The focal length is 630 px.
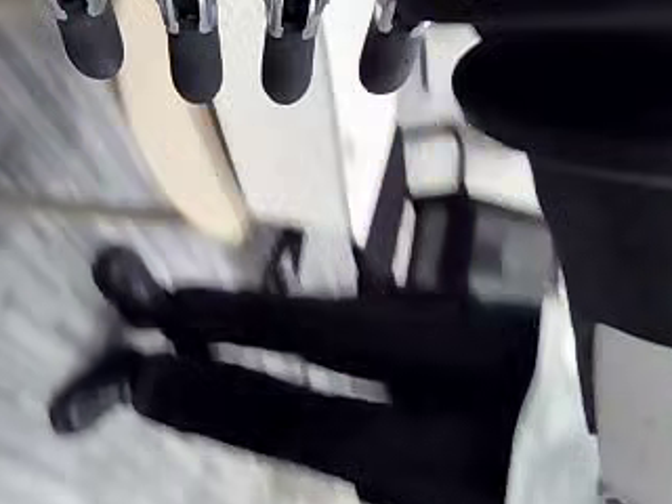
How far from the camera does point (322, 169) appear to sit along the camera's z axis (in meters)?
0.702

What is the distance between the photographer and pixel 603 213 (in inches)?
2.93

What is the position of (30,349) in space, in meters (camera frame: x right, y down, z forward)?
(-0.462, 0.144, 0.957)

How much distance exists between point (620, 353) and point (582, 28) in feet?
0.250

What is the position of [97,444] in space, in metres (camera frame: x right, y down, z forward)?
(-0.421, 0.332, 1.138)

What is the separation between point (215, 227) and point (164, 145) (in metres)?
0.140

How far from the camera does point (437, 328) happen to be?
909 millimetres

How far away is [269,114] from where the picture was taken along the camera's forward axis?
64.3 cm

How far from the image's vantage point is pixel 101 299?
1.092 m

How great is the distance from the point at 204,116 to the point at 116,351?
68.5 cm

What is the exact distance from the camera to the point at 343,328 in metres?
0.971

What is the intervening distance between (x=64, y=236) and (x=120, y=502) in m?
0.550

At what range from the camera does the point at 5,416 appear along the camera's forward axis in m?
0.933

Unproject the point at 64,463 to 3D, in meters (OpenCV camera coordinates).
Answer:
(-0.449, 0.341, 1.066)

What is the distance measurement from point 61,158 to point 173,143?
0.421 metres

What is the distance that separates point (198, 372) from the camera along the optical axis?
1077mm

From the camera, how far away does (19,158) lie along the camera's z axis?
0.879 metres
